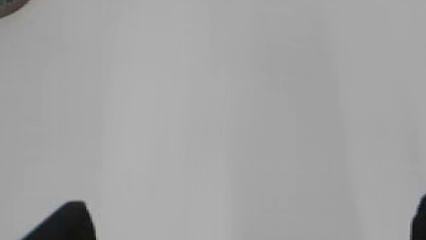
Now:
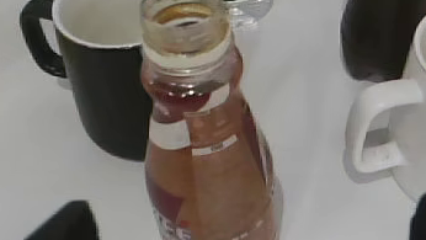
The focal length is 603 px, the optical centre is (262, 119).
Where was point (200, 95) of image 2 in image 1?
out of view
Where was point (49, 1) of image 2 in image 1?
out of view
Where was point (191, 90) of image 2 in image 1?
out of view
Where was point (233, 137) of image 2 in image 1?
out of view
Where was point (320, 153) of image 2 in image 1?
out of view
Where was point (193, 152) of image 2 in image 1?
out of view
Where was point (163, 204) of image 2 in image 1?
out of view
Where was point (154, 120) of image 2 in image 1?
out of view
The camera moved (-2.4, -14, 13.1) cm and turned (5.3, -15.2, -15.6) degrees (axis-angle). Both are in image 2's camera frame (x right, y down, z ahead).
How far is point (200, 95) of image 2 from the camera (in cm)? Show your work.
In image 1: out of view, so can't triangulate
Estimated depth ≈ 20.5 cm
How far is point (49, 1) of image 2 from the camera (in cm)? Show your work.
In image 1: out of view, so can't triangulate
Estimated depth ≈ 34.2 cm
